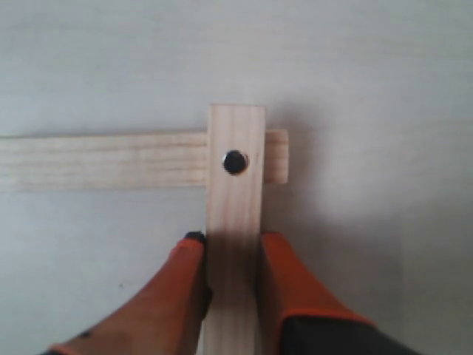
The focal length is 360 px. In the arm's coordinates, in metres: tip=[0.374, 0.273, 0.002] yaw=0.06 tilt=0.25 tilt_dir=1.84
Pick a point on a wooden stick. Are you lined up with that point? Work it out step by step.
Wooden stick: at (234, 193)
Where the gripper would land: (233, 258)
Error right in the image ~ -0.001 m
Error up in the image ~ 0.023 m
Image right, in the arm's axes = (cos(yaw), sin(yaw)) = (cos(0.06), sin(0.06)) = (0.998, 0.060)
Image up, in the arm's axes = (-sin(yaw), cos(yaw)) = (-0.060, 0.998)
Move = error right * image right + error up * image up = -0.001 * (0.998, 0.060) + 0.023 * (-0.060, 0.998) = (-0.002, 0.023) m
New position = tip + move = (0.374, 0.273) + (-0.002, 0.023) = (0.372, 0.296) m
Distance to move = sqrt((-0.002)**2 + 0.023**2) = 0.023 m
Lined up (within 0.02 m)? 0.023 >= 0.02, so no
